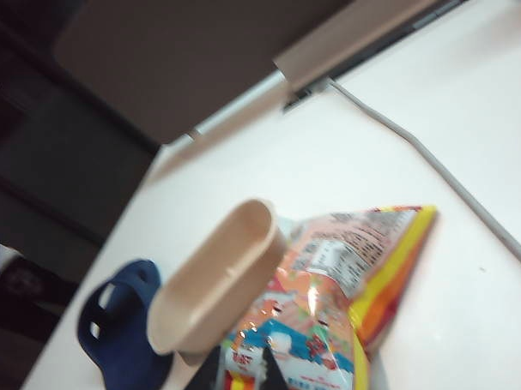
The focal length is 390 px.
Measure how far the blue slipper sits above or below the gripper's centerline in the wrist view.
Down by 31 centimetres

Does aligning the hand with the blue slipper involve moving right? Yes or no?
No

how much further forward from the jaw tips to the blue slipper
21 centimetres

